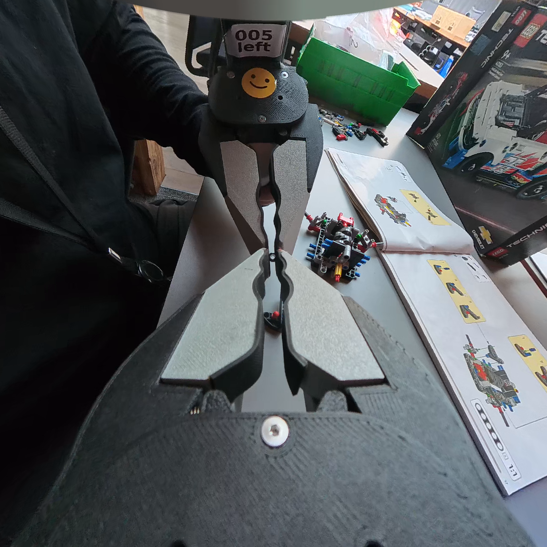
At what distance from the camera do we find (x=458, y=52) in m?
2.453

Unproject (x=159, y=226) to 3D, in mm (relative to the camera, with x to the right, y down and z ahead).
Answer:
(-189, -78, 380)

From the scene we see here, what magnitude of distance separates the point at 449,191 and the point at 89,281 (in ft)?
2.123

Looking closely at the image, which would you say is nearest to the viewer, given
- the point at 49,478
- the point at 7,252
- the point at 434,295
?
the point at 7,252

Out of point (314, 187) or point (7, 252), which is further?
point (314, 187)

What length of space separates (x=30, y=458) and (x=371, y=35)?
98.0cm

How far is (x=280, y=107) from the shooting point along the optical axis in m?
0.169

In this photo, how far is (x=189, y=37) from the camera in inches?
45.51

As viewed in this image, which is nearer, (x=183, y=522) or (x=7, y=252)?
(x=183, y=522)

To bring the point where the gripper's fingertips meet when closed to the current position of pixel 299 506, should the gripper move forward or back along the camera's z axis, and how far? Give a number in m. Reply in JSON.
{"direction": "back", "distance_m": 0.113}

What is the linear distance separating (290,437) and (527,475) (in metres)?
0.316

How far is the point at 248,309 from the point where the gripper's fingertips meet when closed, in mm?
71

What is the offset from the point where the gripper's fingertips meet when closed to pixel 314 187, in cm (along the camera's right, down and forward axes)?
(6.8, -12.8, 22.6)

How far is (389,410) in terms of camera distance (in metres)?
0.057

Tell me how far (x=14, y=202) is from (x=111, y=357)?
0.149 meters

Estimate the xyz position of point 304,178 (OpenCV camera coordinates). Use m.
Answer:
(0.022, -0.069, 0.166)

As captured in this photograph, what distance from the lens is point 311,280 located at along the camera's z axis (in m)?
0.105

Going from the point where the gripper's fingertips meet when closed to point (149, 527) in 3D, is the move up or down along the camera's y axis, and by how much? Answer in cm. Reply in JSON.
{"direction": "down", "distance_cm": 5.6}

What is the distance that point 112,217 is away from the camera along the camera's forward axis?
0.714 ft

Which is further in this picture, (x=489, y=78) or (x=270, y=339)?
(x=489, y=78)

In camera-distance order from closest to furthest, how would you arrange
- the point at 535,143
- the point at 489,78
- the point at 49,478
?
the point at 49,478, the point at 535,143, the point at 489,78

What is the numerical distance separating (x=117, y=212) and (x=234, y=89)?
15.6 centimetres

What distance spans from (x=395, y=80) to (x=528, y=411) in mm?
671

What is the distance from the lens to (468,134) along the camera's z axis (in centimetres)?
49.2

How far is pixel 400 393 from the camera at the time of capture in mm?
61

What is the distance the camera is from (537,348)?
0.305 metres

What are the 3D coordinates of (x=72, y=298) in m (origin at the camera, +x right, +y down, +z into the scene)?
(-0.160, 0.020, 0.183)
